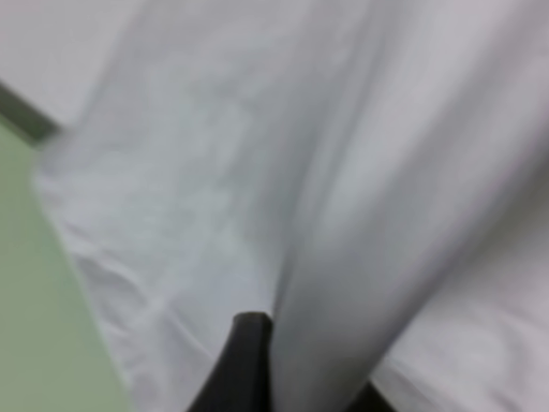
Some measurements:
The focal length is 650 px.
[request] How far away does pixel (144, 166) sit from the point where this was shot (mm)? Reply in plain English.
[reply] The distance from the camera to pixel (144, 166) is 273mm.
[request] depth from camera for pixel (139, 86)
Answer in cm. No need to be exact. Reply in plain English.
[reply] Pixel (139, 86) sits 27cm from the camera.
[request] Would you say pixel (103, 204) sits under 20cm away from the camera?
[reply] no
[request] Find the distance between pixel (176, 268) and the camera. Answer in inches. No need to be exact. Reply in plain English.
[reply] The range from the camera to pixel (176, 268) is 11in.
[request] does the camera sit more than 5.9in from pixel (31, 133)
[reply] yes
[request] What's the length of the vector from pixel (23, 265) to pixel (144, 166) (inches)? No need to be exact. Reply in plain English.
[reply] The distance of pixel (23, 265) from pixel (144, 166) is about 4in.
